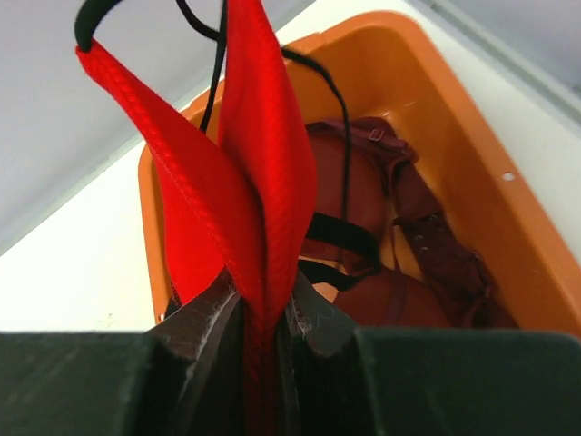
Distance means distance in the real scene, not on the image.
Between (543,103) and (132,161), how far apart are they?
49.2 cm

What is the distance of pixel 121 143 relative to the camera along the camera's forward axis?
1.847 feet

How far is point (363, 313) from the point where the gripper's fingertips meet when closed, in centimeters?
20.5

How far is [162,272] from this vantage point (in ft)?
1.08

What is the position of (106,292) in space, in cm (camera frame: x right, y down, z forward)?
(-23.1, 9.3, 48.2)

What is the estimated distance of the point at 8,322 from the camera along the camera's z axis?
528 millimetres

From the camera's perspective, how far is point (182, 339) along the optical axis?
7.1cm

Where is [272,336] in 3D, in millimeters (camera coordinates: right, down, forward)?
(-4, 29, 96)

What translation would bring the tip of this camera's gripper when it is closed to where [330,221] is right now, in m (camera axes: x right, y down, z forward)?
(0.047, -0.015, 0.209)

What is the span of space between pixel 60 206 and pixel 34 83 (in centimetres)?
19.8

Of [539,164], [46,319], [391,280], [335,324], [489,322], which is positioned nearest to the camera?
[335,324]

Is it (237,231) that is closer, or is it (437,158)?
(237,231)

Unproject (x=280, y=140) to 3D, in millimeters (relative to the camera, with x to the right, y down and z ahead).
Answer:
(-3, -21, 108)

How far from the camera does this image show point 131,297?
465 millimetres

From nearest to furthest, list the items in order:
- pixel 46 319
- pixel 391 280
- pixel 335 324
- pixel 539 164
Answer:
1. pixel 335 324
2. pixel 391 280
3. pixel 539 164
4. pixel 46 319

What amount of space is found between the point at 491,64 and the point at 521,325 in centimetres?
27.3

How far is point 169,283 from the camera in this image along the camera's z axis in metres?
0.33

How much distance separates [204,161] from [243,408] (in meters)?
0.07

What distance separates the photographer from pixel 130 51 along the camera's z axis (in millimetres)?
468

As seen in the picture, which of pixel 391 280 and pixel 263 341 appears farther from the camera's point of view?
pixel 391 280

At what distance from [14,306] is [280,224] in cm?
59.4

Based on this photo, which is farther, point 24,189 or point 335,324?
point 24,189

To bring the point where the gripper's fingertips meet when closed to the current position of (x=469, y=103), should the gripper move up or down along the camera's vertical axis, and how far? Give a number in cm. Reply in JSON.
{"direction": "up", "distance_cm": 9.9}

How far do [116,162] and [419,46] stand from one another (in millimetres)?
432

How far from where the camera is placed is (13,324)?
523 mm

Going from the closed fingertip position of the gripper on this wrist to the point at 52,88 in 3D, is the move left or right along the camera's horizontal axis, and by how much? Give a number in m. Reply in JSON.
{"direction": "left", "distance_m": 0.274}

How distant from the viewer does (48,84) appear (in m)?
0.45
